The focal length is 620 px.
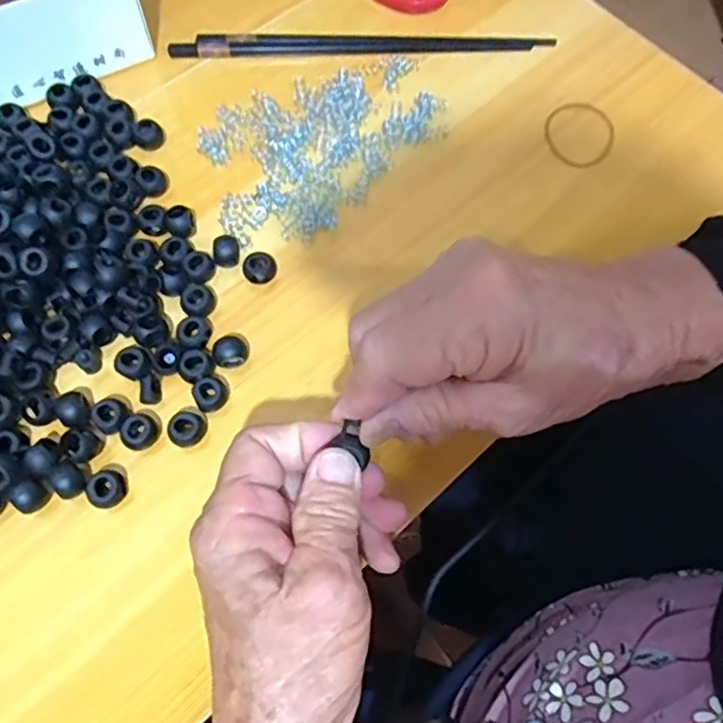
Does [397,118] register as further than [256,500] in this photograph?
Yes

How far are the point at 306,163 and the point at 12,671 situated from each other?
30.1 centimetres

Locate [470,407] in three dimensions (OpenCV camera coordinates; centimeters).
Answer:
(4.2, 1.7, 23.6)

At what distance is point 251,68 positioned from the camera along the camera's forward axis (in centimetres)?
39.6

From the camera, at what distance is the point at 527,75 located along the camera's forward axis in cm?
40.9

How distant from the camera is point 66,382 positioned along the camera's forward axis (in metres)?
0.320

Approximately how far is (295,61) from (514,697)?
1.293 feet

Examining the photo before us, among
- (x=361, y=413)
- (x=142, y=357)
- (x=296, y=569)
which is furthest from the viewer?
(x=142, y=357)

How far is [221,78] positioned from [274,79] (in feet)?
0.111

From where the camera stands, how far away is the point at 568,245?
0.367m

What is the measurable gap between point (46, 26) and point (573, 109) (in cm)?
32.6

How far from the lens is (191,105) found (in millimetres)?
386

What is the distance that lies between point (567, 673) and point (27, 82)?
442 mm

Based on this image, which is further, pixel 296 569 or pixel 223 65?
pixel 223 65

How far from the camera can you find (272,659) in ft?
0.667

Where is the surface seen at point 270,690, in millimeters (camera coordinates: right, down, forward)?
(-30, 107, 201)

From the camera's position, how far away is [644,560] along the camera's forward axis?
417mm

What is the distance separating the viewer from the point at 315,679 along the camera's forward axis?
0.671ft

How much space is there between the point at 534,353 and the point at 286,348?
15.8 cm

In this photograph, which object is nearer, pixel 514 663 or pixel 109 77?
pixel 514 663

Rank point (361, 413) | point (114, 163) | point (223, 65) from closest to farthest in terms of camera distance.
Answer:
point (361, 413) → point (114, 163) → point (223, 65)

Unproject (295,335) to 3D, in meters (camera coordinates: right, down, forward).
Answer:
(-0.036, -0.014, 0.336)

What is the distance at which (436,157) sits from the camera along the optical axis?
0.379 meters
